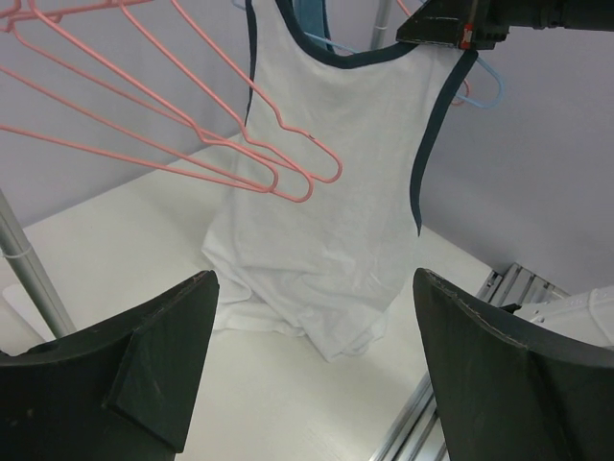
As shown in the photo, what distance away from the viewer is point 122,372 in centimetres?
7.7

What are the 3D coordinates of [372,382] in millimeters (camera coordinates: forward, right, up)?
(582, 95, -236)

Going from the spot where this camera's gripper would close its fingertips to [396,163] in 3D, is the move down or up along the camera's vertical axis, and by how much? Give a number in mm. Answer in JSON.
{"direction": "up", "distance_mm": 103}

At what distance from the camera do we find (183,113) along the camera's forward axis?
82.4 centimetres

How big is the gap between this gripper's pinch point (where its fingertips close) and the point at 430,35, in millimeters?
331

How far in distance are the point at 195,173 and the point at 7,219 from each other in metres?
0.53

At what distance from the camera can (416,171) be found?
0.46 metres

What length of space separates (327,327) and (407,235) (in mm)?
220

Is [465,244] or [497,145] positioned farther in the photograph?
[465,244]

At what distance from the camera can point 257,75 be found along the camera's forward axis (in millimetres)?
515

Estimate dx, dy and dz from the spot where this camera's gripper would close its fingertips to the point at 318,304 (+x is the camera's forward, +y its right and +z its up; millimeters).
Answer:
(476, 11, -104)

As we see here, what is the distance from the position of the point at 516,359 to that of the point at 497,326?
17mm

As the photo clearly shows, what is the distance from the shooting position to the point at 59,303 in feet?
1.39

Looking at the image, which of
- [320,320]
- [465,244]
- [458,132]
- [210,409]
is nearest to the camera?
[210,409]

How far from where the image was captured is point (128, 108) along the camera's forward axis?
28.73 inches

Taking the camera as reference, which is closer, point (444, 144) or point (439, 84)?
point (439, 84)

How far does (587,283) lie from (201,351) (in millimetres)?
848

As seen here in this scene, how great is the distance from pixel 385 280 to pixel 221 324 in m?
0.28

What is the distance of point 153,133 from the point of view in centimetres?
80.8

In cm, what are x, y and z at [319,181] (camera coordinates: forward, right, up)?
(53.4, 1.1, 7.0)

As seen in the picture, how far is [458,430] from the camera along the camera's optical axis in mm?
102

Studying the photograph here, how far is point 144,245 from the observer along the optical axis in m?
0.70

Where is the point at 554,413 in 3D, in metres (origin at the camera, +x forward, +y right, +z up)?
(0.061, 0.040, -0.030)

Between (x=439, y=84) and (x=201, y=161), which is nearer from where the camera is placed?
(x=439, y=84)

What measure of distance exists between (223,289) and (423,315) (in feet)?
1.85

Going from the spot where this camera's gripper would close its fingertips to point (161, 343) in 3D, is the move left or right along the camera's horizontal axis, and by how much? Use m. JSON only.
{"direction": "left", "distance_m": 0.040}

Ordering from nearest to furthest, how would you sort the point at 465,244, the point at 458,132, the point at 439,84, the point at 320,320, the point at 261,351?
the point at 439,84 < the point at 261,351 < the point at 320,320 < the point at 458,132 < the point at 465,244
